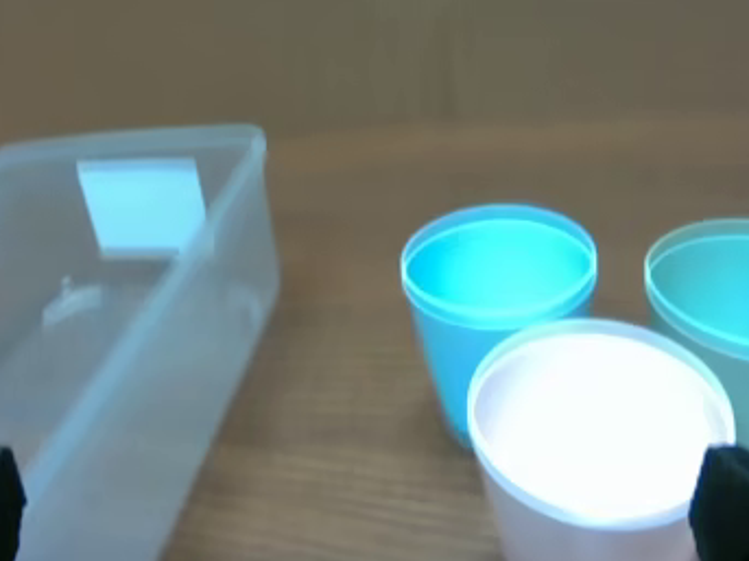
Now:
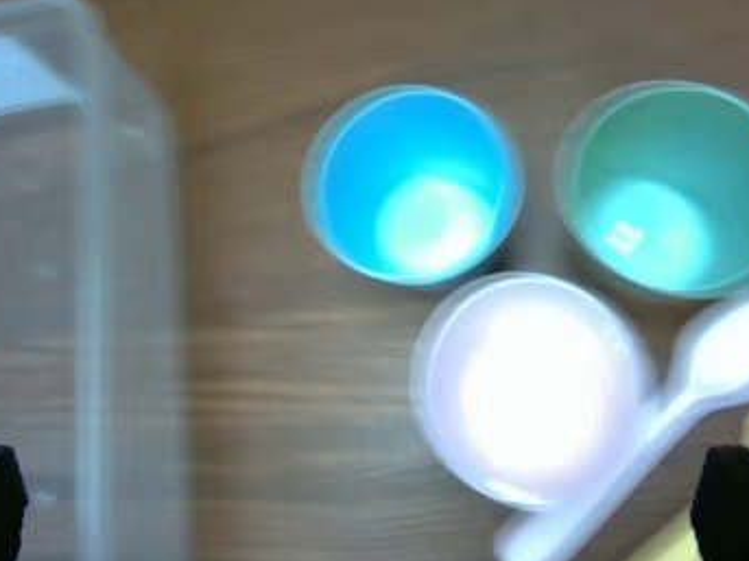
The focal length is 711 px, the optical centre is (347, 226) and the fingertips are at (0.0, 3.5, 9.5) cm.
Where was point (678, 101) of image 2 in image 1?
out of view
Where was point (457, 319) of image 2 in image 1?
[521, 350]
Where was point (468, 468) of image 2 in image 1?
[503, 475]
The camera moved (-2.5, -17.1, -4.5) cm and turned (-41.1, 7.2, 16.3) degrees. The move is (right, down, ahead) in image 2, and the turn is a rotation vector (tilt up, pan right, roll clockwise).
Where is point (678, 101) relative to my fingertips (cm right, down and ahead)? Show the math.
Same point in image 1: out of view, so can't triangulate
Estimated depth ≈ 25.6 cm
Right of the camera = (x − centre x) × depth / focal length = (678 − 347) × 25.6 / 711 = 11.9 cm
Down from the camera = (y − centre y) × depth / focal length = (101 − 226) × 25.6 / 711 = -4.5 cm
Offset = (right, down, depth) − fingertips = (11.9, -4.5, 25.6) − (0.0, 3.5, 9.5) = (11.9, -8.0, 16.1) cm
Between the fingers? no
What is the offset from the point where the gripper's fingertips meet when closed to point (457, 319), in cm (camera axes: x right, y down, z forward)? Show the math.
Same point in image 1: (521, 350)
Lens distortion: small
With the camera's turn undone = (521, 350) rotated by (41.1, -7.2, -16.3) degrees = (397, -247)
Parallax in y = -247 − 319 = -566 px
Pixels from centre = -247 − 226 = -473 px
Depth = (focal length × move down − pixels from centre × move ahead) / parallax = (711 × (-17.1) − (-473) × (-4.5)) / (-566) = (-12158.1 − 2128.5) / (-566) = -14286.6 / (-566) = 25.2 cm
Right of the camera = (x − centre x) × depth / focal length = (457 − 347) × 25.2 / 711 = 3.9 cm
Down from the camera = (y − centre y) × depth / focal length = (319 − 226) × 25.2 / 711 = 3.3 cm
Offset = (right, down, depth) − fingertips = (3.9, 3.3, 25.2) − (0.0, 3.5, 9.5) = (3.9, -0.2, 15.7) cm
Between the fingers? no
